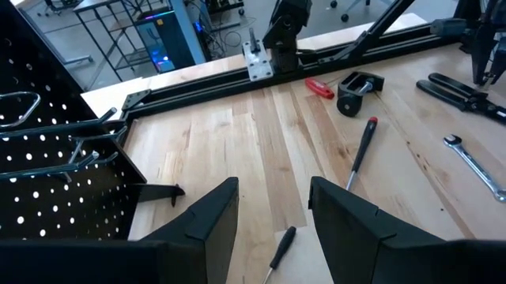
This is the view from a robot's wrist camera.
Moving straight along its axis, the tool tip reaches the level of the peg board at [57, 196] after 13 centimeters.
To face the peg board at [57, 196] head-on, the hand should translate 21 centimeters to the left and 8 centimeters down.
